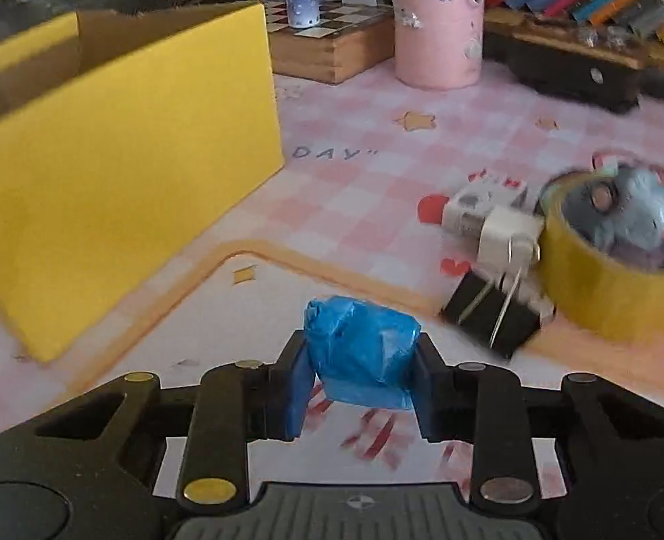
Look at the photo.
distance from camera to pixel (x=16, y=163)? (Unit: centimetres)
approx. 17.5 cm
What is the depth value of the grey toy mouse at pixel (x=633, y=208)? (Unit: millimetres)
approx. 198 mm
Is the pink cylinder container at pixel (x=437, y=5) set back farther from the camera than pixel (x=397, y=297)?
yes
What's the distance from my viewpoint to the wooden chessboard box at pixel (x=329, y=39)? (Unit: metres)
approx. 0.431 m
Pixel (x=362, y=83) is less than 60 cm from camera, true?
yes
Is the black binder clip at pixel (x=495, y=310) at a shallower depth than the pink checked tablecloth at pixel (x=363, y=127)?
yes
